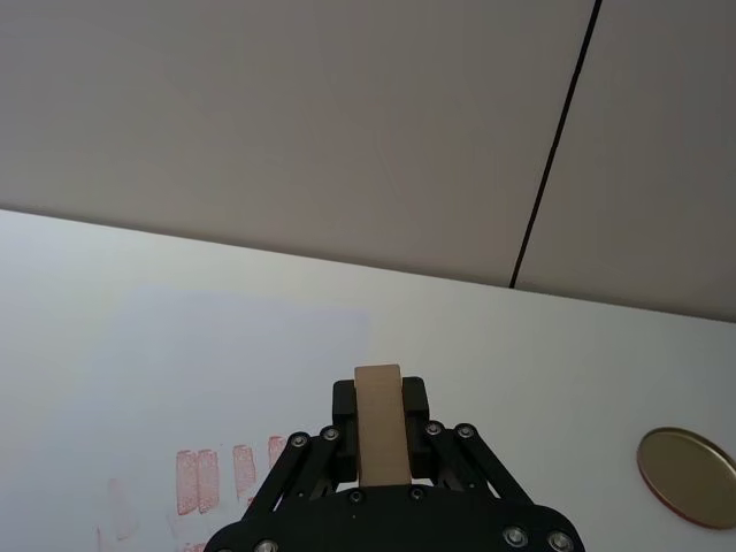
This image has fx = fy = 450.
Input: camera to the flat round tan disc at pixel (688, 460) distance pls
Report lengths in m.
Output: 0.306 m
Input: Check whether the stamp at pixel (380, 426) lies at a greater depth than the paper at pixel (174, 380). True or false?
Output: false
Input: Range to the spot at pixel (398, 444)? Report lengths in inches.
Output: 6.0 in
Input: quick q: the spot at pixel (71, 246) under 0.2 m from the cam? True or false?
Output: false
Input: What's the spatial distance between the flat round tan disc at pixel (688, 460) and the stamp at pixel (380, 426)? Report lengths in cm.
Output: 27.3 cm
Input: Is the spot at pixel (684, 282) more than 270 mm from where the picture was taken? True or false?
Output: true
